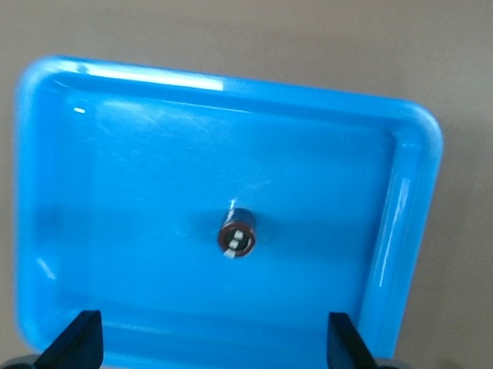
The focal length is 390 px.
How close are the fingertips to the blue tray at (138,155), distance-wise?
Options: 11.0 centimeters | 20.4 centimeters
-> 20.4 centimeters
